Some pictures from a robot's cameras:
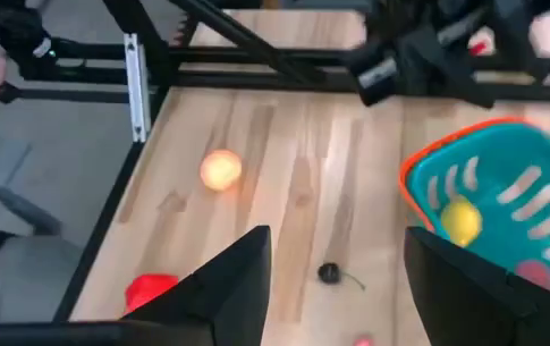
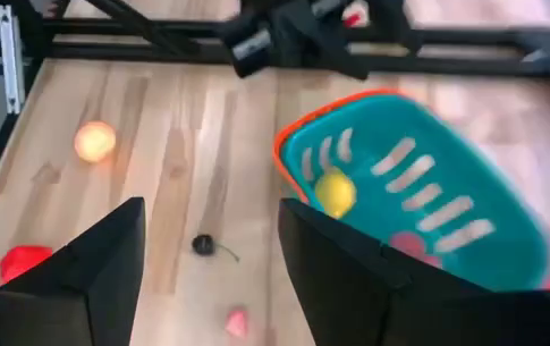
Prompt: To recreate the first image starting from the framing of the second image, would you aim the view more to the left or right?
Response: left

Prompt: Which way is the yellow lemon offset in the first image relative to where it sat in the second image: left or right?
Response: right

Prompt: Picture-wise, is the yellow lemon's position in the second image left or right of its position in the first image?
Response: left

